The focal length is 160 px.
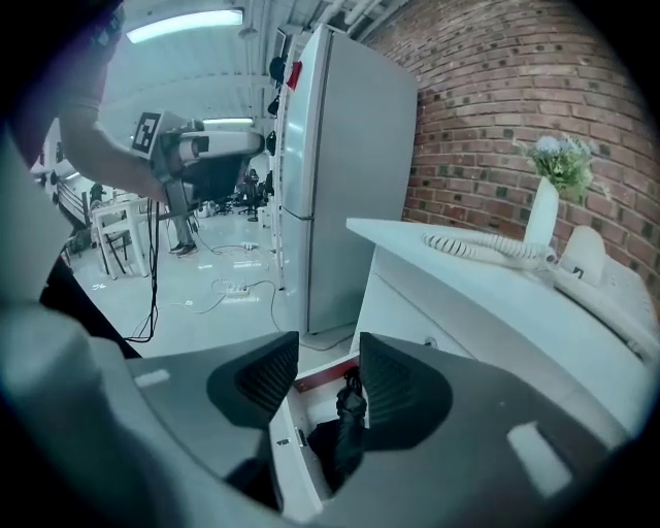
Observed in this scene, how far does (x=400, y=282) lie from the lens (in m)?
0.219

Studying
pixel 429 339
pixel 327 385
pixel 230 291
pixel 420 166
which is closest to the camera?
pixel 429 339

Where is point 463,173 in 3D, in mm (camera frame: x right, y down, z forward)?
(547, -362, 476)

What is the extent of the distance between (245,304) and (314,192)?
0.928 m

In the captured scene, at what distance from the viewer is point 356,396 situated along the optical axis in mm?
312

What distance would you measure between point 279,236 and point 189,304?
867mm

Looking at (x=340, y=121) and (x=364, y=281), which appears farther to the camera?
(x=364, y=281)

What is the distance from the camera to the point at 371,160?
0.564 meters

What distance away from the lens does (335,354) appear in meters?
0.762

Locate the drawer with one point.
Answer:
(281, 455)

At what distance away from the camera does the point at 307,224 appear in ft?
1.867

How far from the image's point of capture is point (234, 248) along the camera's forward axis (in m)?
1.931

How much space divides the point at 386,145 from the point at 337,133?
0.774ft

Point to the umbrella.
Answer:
(345, 424)

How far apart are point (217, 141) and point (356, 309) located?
94.4 centimetres

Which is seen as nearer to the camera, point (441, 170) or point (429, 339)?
point (429, 339)

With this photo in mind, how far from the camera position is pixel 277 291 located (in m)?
1.216

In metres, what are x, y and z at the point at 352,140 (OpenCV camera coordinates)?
(0.079, -0.454, 0.498)

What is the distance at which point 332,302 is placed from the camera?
0.795 meters
